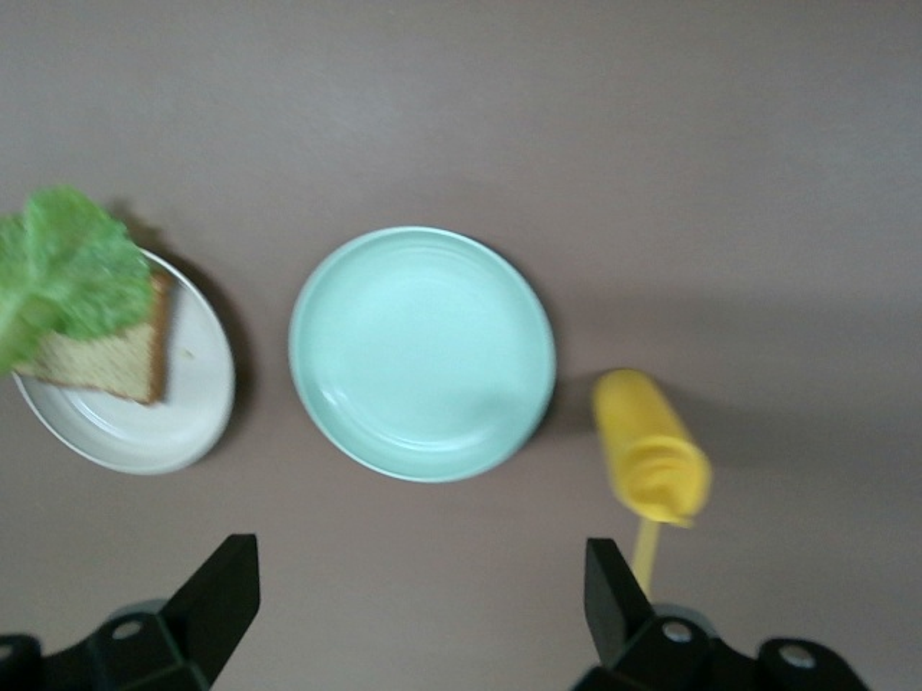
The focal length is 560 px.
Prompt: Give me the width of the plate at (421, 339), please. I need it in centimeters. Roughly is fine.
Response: About 20 cm

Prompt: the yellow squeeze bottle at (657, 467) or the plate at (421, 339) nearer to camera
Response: The yellow squeeze bottle

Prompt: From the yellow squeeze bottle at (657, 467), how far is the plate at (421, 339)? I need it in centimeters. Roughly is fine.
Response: About 21 cm

